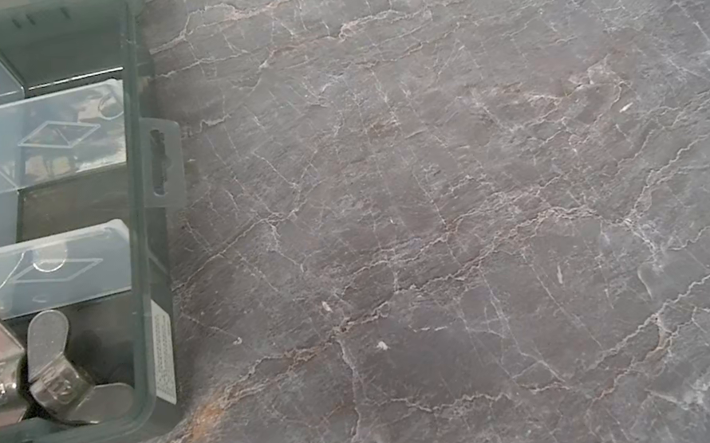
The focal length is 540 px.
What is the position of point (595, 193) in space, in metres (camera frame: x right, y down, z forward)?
(0.117, -0.013, 0.258)

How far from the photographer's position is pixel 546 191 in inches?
10.24

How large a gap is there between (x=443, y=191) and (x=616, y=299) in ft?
0.297

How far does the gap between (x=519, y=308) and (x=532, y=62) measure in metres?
0.135

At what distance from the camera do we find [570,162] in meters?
0.266

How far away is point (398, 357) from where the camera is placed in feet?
0.757

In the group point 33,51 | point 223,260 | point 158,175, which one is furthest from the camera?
point 33,51

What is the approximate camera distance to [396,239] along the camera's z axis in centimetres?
25.3

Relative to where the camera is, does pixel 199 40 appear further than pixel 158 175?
Yes

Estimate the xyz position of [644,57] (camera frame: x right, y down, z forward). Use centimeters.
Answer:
(16.1, -8.5, 29.2)

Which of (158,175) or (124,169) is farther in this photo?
(124,169)

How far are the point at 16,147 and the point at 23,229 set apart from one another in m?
0.039

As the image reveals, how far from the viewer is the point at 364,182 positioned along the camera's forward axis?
268 mm

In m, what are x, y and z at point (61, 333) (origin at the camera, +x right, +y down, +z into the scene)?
(-0.119, 0.042, 0.222)

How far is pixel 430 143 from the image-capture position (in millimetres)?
275

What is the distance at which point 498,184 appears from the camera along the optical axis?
0.864 ft

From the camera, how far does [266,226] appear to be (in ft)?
0.853

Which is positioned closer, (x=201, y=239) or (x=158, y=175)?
(x=158, y=175)

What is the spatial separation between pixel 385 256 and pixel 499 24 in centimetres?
15.2

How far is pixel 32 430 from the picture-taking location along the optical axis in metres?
0.180

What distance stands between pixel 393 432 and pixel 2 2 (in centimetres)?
33.1

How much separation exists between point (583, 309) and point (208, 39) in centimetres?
24.3

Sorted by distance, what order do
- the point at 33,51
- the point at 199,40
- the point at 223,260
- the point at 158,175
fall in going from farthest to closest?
the point at 199,40 → the point at 33,51 → the point at 223,260 → the point at 158,175
